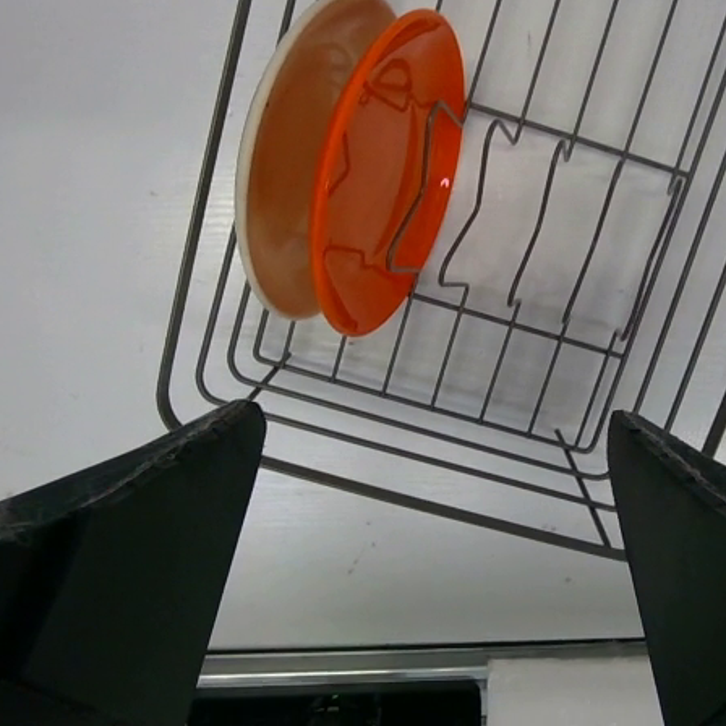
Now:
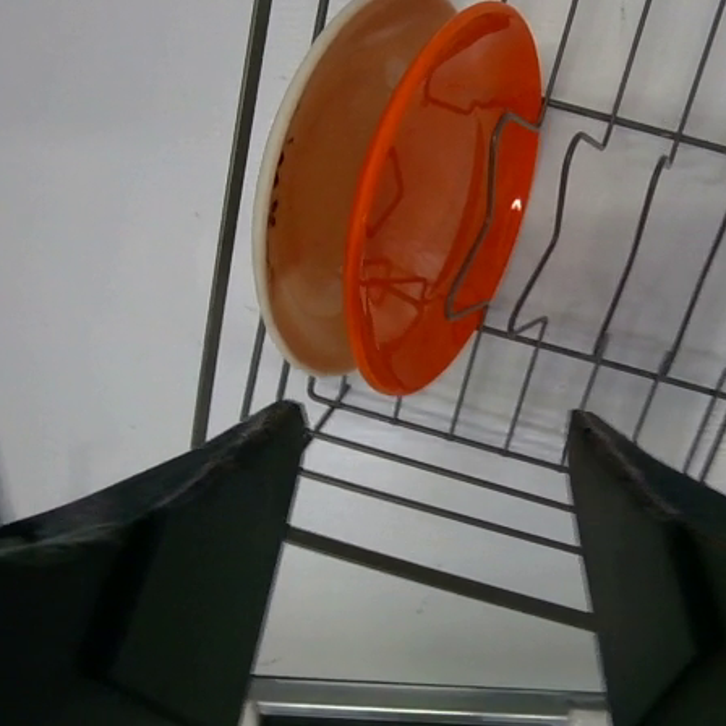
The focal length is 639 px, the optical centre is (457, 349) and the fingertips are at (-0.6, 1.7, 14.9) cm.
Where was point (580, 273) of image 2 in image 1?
[495, 252]
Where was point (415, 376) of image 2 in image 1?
[361, 316]
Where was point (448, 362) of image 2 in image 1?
[390, 312]
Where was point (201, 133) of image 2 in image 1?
[163, 118]
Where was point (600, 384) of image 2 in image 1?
[512, 350]
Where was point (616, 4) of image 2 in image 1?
[524, 33]
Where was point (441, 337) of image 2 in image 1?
[384, 290]
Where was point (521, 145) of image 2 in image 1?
[448, 133]
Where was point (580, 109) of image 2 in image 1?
[496, 111]
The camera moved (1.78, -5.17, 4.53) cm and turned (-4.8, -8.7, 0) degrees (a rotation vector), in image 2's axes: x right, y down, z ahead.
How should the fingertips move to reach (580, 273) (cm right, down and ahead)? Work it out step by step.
Match in image 1: (495, 252)
Lens distortion: small
With the camera's turn undone = (495, 252) rotated by (4.8, 8.7, 0) degrees = (596, 194)
Shift in y = 194 − 273 = -79 px
Pixels from centre = 194 − 349 = -155 px
Depth = (focal length × move down − pixels from centre × move ahead) / shift = (639 × (-5.17) − (-155) × 4.53) / (-79) = (-3303.63 − (-702.15)) / (-79) = -2601.48 / (-79) = 32.9 cm
Right of the camera = (x − centre x) × depth / focal length = (580 − 457) × 32.9 / 639 = 6.3 cm
Down from the camera = (y − centre y) × depth / focal length = (273 − 349) × 32.9 / 639 = -3.9 cm
From the fingertips = (right, down, depth) − fingertips = (6.3, -3.9, 32.9) − (-0.6, 1.7, 14.9) = (6.9, -5.6, 18.0) cm
Between the fingers? no
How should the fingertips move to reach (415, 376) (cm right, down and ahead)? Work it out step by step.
Match in image 1: (361, 316)
Lens distortion: small
With the camera's turn undone = (361, 316) rotated by (4.8, 8.7, 0) degrees = (458, 263)
Shift in y = 263 − 376 = -113 px
Pixels from centre = 263 − 349 = -86 px
Depth = (focal length × move down − pixels from centre × move ahead) / shift = (639 × (-5.17) − (-86) × 4.53) / (-113) = (-3303.63 − (-389.58)) / (-113) = -2914.05 / (-113) = 25.8 cm
Right of the camera = (x − centre x) × depth / focal length = (415 − 457) × 25.8 / 639 = -1.7 cm
Down from the camera = (y − centre y) × depth / focal length = (376 − 349) × 25.8 / 639 = 1.1 cm
From the fingertips = (right, down, depth) − fingertips = (-1.7, 1.1, 25.8) − (-0.6, 1.7, 14.9) = (-1.1, -0.6, 10.9) cm
Between the fingers? no
